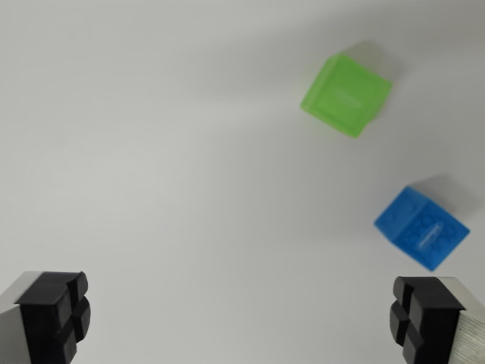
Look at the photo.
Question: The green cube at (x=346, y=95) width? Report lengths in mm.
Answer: 68

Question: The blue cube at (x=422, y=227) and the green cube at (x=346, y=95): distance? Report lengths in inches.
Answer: 5.7

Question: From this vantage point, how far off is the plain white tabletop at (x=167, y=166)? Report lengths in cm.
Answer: 40.9

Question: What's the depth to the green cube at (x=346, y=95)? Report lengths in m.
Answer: 0.341

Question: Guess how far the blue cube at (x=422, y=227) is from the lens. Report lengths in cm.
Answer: 36.6

